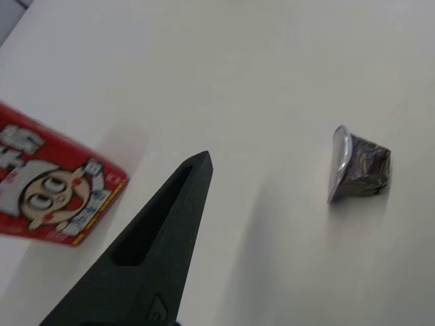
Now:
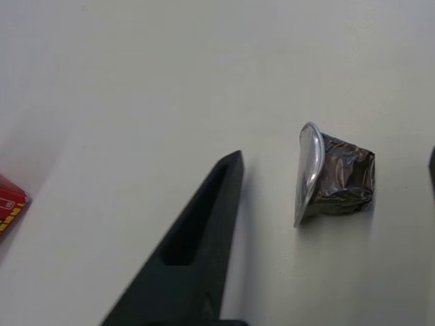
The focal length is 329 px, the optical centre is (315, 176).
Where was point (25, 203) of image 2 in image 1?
[126, 180]
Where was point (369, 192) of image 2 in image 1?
[385, 179]
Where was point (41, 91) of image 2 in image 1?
[135, 96]
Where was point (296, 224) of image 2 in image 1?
[328, 201]
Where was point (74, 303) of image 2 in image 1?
hidden
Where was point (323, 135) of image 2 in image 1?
[352, 135]
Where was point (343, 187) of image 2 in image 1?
[365, 174]
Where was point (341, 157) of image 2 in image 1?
[364, 152]
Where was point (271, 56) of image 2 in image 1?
[313, 71]
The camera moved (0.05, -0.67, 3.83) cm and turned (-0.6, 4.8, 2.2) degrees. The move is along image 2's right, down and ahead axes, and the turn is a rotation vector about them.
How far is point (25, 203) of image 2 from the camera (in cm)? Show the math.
In image 1: (126, 180)
Lens distortion: small
With the camera's turn undone = (126, 180) rotated by (0.6, -4.8, -2.2) degrees = (88, 185)
Shift in x = 88 - 25 = 63 px
Pixels from centre = 88 - 315 = -227 px
Depth = (focal length * move right - pixels from centre * move ahead) / shift = (329 * 0.05 - (-227) * 3.83) / 63 = (16.45 - (-869.41)) / 63 = 885.86 / 63 = 14.1 cm
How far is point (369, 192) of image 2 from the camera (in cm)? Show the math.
In image 1: (385, 179)
Lens distortion: small
With the camera's turn undone = (385, 179) rotated by (0.6, -4.8, -2.2) degrees = (357, 173)
Shift in y = 173 - 192 = -19 px
Pixels from centre = 173 - 176 = -3 px
Depth = (focal length * move down - pixels from centre * move ahead) / shift = (329 * (-0.67) - (-3) * 3.83) / (-19) = (-220.43 - (-11.49)) / (-19) = -208.94 / (-19) = 11.0 cm
